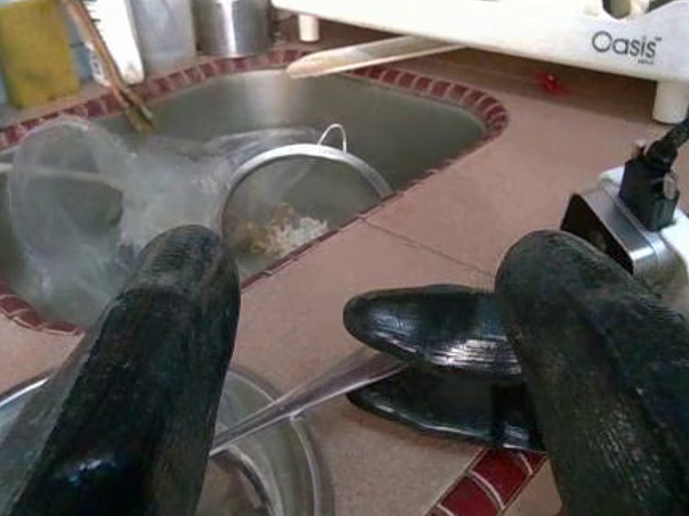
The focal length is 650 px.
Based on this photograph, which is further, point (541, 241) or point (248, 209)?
point (248, 209)

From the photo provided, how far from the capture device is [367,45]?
0.644m

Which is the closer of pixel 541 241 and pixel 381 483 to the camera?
pixel 541 241

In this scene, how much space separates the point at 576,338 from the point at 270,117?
63.8cm

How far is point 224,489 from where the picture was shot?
23.2 centimetres

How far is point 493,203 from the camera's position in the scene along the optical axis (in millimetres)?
395

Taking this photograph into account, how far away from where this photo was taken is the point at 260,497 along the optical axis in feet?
0.744

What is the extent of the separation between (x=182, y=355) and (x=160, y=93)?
0.603m

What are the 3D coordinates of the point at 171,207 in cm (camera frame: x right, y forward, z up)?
(-16.2, 59.6, 4.8)

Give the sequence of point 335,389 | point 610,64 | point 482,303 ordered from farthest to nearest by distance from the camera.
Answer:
point 610,64 → point 335,389 → point 482,303

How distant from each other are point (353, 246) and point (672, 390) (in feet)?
0.976

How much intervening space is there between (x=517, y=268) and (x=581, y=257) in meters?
0.012

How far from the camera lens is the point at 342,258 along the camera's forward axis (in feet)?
1.151

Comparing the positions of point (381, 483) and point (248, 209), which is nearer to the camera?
point (381, 483)

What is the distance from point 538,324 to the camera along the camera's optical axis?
0.092m

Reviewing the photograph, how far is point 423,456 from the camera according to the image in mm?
242

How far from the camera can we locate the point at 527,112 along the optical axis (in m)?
0.519

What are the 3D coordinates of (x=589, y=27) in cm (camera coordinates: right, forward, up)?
(18.3, 47.5, 17.3)

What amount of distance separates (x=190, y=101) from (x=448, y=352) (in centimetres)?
51.0

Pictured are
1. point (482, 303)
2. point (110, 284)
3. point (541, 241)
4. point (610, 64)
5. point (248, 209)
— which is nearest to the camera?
point (541, 241)

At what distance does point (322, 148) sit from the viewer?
0.612 metres

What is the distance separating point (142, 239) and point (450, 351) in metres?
0.423

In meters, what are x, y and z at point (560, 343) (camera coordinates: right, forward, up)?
(0.028, 0.084, -0.011)
